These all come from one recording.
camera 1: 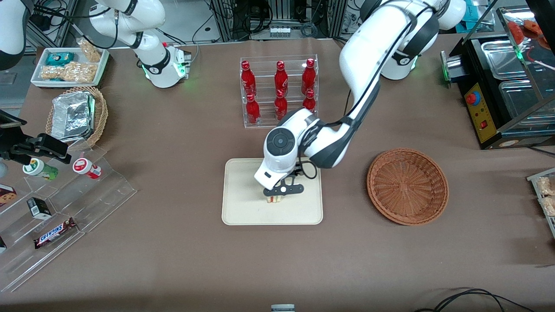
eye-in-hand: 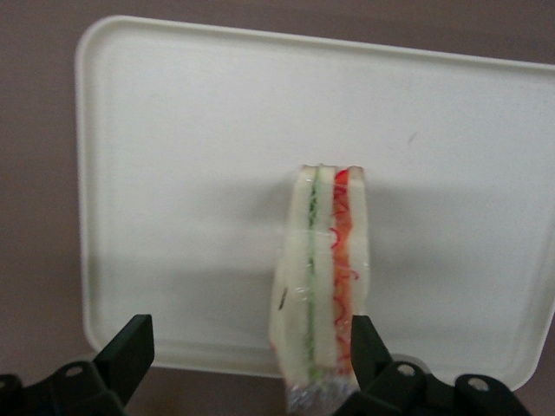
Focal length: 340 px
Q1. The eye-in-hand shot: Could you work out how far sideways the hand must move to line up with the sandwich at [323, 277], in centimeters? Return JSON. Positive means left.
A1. {"left_cm": -4}

